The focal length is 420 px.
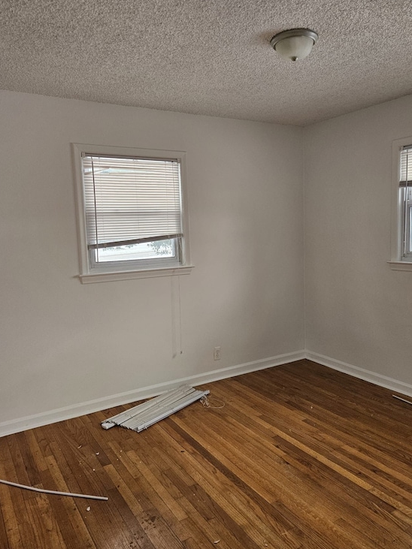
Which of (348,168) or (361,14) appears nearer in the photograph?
(361,14)

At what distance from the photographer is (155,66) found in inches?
106

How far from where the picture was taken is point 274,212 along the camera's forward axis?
443cm

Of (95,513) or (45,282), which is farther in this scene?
(45,282)

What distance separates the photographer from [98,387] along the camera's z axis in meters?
3.57

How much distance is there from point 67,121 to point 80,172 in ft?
1.31

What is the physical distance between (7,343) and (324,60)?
118 inches

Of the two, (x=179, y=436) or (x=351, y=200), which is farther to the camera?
(x=351, y=200)

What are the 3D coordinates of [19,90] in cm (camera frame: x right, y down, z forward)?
(-136, -135, 306)

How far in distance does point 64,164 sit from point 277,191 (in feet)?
7.15

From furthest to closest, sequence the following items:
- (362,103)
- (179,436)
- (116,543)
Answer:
(362,103) > (179,436) > (116,543)

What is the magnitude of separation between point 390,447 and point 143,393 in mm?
2042

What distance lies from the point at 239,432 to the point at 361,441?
2.81ft

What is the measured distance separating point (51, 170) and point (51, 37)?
118 cm

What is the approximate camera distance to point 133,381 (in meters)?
3.73

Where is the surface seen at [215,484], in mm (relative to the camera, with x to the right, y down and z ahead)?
(56, 1243, 2482)

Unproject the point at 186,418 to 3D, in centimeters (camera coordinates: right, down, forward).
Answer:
(-15, 115, 335)

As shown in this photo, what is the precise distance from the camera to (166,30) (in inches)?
86.2

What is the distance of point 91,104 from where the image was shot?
11.1 ft

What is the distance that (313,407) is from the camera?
349 cm

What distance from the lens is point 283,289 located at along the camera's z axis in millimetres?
4569

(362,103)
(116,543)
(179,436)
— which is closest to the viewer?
(116,543)

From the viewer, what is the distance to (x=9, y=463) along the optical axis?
109 inches
